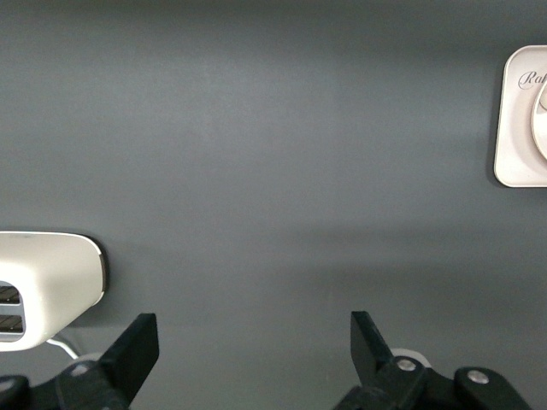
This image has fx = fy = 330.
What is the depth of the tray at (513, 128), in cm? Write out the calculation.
Physical size ≈ 22.2 cm
Edges: (520, 49), (520, 187)
Apparent size = 187 − 49 = 138 px
Distance = focal length × physical size / apparent size = 330 × 22.2 / 138 = 53.1 cm
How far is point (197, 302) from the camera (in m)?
0.606
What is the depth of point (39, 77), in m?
0.545
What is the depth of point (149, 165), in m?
0.566
